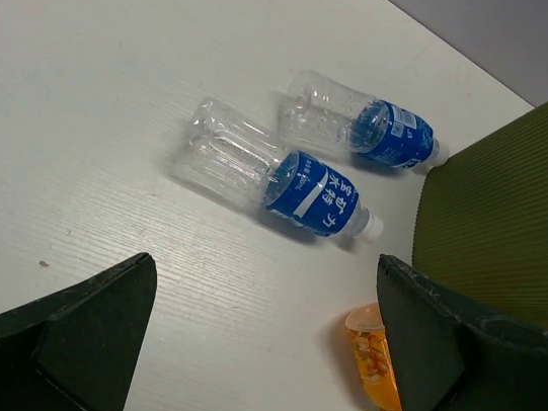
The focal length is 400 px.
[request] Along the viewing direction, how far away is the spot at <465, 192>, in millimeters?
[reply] 415
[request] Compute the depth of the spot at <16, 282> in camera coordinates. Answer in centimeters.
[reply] 29
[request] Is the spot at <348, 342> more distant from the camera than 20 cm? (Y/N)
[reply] Y
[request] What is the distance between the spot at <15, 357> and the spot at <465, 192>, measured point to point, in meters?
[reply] 0.43
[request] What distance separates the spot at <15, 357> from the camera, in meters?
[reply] 0.07
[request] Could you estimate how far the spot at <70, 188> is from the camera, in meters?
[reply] 0.32
